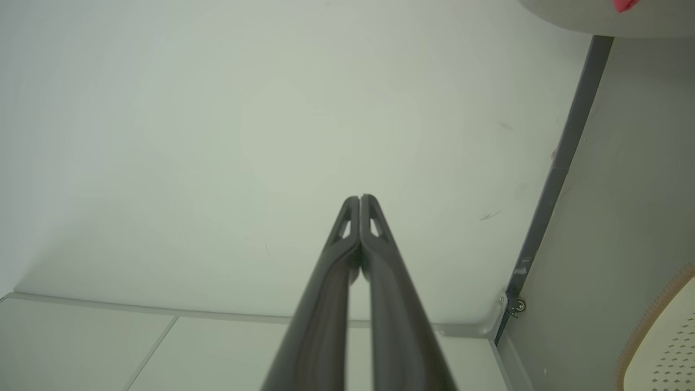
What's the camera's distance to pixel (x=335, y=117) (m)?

Approx. 0.690 meters.

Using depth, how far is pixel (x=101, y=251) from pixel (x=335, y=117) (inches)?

Approx. 39.8 inches.

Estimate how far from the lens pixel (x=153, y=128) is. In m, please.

Approx. 0.712 meters.

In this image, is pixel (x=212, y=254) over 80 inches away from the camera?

No.

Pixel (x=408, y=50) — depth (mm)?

Approx. 602 millimeters.

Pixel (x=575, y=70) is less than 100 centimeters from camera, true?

Yes.

